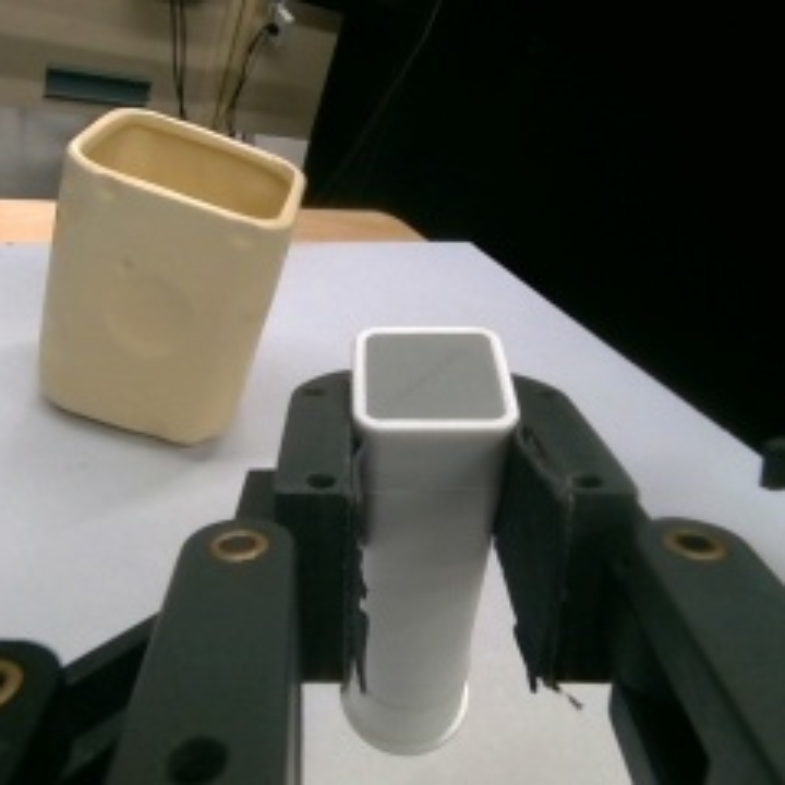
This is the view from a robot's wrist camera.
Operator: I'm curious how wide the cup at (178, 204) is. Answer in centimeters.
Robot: Around 7.7 centimeters across.
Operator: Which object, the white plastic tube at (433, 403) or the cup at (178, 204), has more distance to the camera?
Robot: The cup, it's more distant.
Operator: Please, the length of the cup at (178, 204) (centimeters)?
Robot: I'd say 12.7 centimeters.
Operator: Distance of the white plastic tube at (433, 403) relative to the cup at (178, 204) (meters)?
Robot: 0.163 meters
